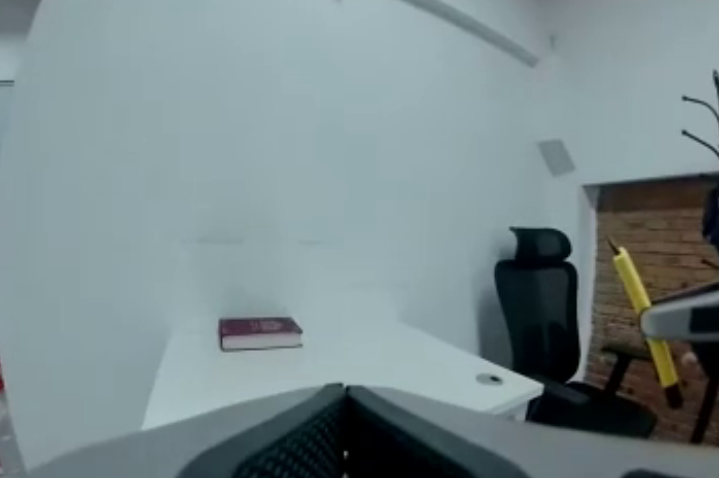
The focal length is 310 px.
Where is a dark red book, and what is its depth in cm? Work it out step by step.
Position in the image: (260, 332)
Edge pixels: (219, 334), (301, 334)
Size in pixels = 301 − 219 = 82 px
True size ≈ 22.6 cm
Distance = focal length × true size ÷ size in pixels = 310 × 22.6 ÷ 82 = 85.4 cm
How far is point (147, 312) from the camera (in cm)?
82.2
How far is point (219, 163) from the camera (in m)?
0.913
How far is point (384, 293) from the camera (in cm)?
114.3
